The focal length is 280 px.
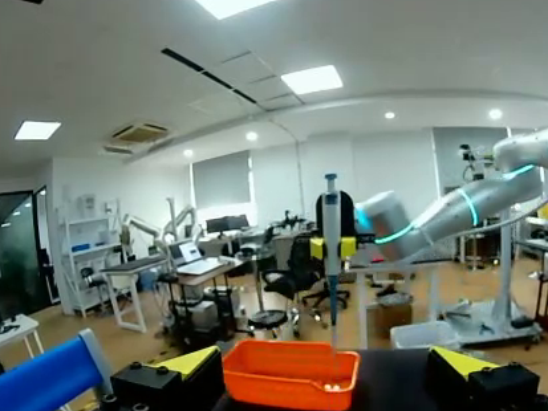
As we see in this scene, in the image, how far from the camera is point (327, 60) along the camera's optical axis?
259.7 centimetres

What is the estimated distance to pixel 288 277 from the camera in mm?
2305

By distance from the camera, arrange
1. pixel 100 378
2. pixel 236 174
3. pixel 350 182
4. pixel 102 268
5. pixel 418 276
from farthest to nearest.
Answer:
1. pixel 236 174
2. pixel 350 182
3. pixel 102 268
4. pixel 418 276
5. pixel 100 378

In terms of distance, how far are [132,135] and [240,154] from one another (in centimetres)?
256.7

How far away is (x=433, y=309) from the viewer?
163.6cm

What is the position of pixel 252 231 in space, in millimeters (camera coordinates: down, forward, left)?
(509, 5614, 426)

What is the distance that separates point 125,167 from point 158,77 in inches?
126.12

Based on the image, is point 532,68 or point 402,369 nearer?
point 402,369

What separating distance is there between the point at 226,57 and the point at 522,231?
16.534 feet

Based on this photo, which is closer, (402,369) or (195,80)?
(402,369)

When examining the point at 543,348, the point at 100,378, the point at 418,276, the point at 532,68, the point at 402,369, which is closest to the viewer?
the point at 100,378

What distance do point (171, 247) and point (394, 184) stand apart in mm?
4113

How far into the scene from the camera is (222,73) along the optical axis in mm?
2697

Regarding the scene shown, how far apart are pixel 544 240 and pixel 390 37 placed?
7.722ft

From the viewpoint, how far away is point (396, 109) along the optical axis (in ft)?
12.379

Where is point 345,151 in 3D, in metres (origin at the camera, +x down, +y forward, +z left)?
(-1.047, 5.193, -1.329)

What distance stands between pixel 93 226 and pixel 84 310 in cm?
147.0

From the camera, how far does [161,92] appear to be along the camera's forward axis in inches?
111.37

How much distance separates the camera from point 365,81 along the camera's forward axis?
310.5 cm

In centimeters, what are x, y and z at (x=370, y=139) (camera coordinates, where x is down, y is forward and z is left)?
(-129.2, 504.4, -178.5)

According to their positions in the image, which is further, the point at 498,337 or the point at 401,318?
the point at 401,318

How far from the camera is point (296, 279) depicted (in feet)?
7.451

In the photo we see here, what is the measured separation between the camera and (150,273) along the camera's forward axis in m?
4.713
